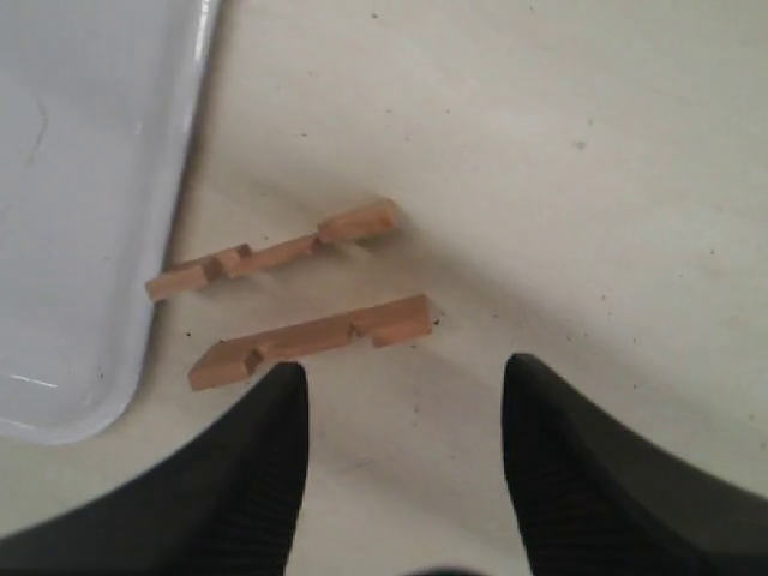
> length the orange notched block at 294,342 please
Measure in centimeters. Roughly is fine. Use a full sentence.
The span of the orange notched block at 294,342 along its longest direction is 3 cm.
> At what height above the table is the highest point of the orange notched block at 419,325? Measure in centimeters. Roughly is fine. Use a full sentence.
Measured up from the table, the highest point of the orange notched block at 419,325 is at 2 cm.
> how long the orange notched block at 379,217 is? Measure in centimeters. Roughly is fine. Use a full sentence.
At full length, the orange notched block at 379,217 measures close to 3 cm.
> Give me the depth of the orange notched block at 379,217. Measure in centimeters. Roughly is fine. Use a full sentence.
The distance from the camera to the orange notched block at 379,217 is 18 cm.
